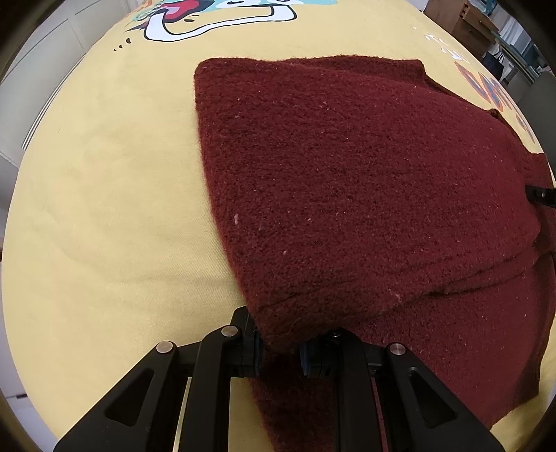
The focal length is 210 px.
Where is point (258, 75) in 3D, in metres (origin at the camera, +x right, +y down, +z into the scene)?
(-0.015, -0.110, 0.117)

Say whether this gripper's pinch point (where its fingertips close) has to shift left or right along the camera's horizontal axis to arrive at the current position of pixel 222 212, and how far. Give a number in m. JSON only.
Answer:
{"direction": "left", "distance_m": 0.029}

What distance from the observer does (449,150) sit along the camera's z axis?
130 mm

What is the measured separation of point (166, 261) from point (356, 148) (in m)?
0.138

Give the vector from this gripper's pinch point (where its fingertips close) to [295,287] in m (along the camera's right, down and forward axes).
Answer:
(0.007, -0.012, -0.041)

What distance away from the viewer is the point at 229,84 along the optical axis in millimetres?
115

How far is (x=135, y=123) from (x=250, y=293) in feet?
0.588

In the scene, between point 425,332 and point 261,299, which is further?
point 425,332

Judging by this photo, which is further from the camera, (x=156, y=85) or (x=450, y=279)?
(x=156, y=85)

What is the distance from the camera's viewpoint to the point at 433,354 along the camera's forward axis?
10.4 cm

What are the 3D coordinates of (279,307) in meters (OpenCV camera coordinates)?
(0.000, 0.030, 0.086)

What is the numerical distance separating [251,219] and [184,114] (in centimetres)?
11.6

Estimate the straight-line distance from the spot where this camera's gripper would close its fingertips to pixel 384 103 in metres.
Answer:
0.163

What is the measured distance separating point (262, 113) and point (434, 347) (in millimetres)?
195

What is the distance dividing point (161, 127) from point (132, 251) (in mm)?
100

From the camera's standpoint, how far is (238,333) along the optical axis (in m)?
0.076

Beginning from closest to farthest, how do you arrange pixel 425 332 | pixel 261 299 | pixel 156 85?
1. pixel 261 299
2. pixel 425 332
3. pixel 156 85

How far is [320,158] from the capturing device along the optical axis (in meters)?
0.114

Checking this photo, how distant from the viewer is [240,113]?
0.114 meters

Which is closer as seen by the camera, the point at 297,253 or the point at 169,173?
the point at 297,253

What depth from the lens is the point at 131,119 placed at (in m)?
0.142

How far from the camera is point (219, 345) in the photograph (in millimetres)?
68

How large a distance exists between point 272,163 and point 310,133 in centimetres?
3.3

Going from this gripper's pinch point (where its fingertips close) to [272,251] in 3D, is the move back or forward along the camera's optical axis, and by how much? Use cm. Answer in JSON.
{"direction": "back", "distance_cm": 3.4}

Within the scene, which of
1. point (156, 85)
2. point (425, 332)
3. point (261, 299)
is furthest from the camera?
point (156, 85)

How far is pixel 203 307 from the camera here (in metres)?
0.115

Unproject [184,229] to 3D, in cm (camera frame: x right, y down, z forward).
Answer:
(-5.9, -0.3, 12.3)
